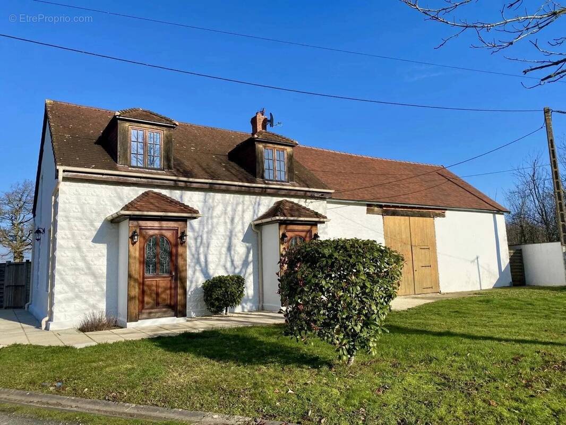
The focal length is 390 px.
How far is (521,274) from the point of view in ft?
72.0

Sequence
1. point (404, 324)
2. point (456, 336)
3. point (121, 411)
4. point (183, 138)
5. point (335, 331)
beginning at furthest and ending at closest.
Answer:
point (183, 138)
point (404, 324)
point (456, 336)
point (335, 331)
point (121, 411)

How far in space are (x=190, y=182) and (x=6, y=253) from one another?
2548cm

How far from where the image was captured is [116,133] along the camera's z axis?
1205cm

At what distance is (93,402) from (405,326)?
22.3ft

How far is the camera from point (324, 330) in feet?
18.9

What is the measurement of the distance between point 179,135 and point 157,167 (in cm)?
339

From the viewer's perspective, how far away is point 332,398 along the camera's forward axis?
474 centimetres

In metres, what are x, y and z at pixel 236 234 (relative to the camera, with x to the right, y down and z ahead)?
(-1.62, 0.76, 13.50)

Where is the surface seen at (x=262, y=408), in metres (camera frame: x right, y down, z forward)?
(-0.24, 2.26, 4.53)

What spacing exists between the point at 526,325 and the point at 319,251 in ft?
20.4

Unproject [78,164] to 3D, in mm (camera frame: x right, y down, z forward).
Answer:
(-5760, -1356, 11062)

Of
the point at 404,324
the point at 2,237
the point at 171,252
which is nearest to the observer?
the point at 404,324

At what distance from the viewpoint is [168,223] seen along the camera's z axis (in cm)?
1142

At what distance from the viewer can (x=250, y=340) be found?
27.0 feet

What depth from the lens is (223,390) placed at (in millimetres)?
5137

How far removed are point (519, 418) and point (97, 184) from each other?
11.1 meters

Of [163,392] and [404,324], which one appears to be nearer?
[163,392]

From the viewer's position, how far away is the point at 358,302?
566 centimetres

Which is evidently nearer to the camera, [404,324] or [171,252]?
[404,324]

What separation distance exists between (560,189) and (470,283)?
19.9ft

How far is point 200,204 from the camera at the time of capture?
13031mm

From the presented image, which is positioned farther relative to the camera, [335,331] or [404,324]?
[404,324]
